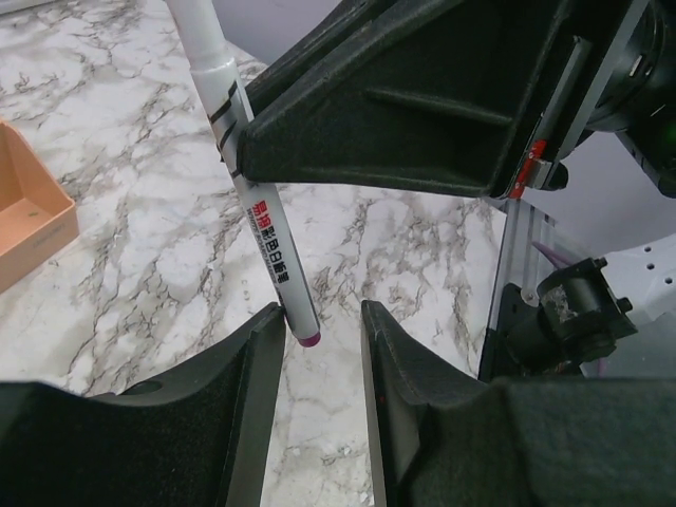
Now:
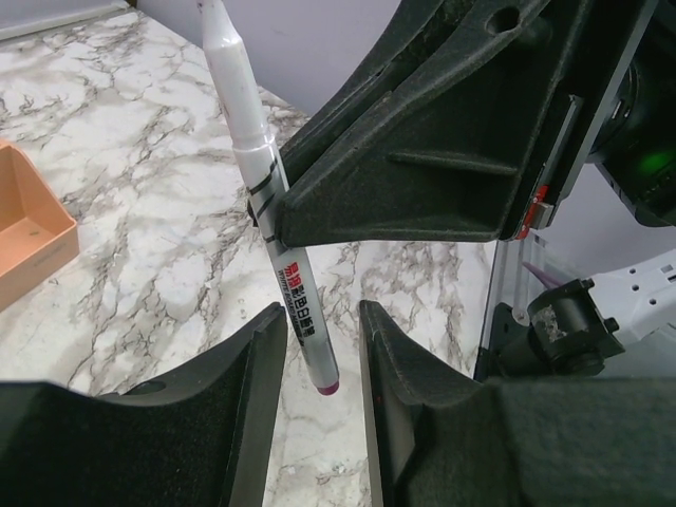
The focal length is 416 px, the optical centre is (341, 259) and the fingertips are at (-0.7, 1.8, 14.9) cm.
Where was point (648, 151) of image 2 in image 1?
[674, 116]
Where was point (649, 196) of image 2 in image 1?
[674, 165]
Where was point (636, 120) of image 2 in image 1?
[660, 81]
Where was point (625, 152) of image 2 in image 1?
[650, 117]
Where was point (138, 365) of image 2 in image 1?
[141, 347]
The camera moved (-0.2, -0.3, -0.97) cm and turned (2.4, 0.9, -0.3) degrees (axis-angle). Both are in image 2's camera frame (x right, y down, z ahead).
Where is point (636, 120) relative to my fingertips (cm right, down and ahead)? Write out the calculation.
Match in image 1: (660, 81)
Lens distortion: small
Corrected for the turn = (660, 81) rotated by (-2.4, -0.9, 0.3) degrees = (645, 105)
Parallax in y = 105 - 120 = -15 px
Pixels from centre = 105 - 259 = -154 px
Depth = (focal length · move down - pixels from centre · move ahead) / parallax = (416 · (-0.3) - (-154) · (-0.97)) / (-15) = (-124.8 - 149.38) / (-15) = -274.18 / (-15) = 18.3 cm
Right of the camera ≈ 13.2 cm
Down from the camera ≈ -6.2 cm
Offset = (right, down, depth) - fingertips = (13.2, -6.2, 18.3) - (-0.7, 1.8, 14.9) = (13.9, -8.0, 3.4) cm
If I closed now, would that point be between the fingertips? no
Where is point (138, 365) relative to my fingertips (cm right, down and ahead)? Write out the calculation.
Match in image 1: (141, 347)
Lens distortion: small
Corrected for the turn = (141, 347) rotated by (-2.4, -0.9, 0.3) degrees = (130, 365)
Parallax in x = 130 - 138 = -8 px, too small to triangulate
Estimated depth ≈ 34.9 cm
Right of the camera ≈ -17.2 cm
Down from the camera ≈ 9.1 cm
Offset = (right, down, depth) - fingertips = (-17.2, 9.1, 34.9) - (-0.7, 1.8, 14.9) = (-16.5, 7.3, 20.0) cm
If I closed now, would that point be between the fingertips? no
